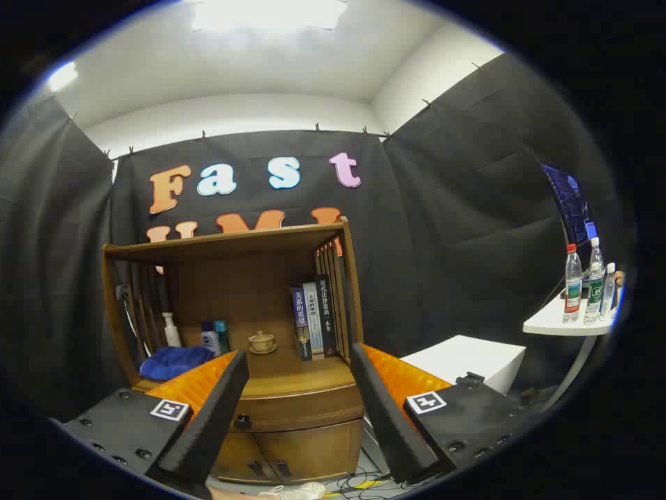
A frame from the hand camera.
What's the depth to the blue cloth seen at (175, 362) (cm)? 42.5cm
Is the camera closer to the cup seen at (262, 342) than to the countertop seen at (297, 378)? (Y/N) N
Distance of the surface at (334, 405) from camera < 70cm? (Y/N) Y
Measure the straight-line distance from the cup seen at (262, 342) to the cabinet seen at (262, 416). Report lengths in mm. 309mm
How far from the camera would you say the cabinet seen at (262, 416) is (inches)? 14.2in
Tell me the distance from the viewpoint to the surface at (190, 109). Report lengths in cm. 132.2cm
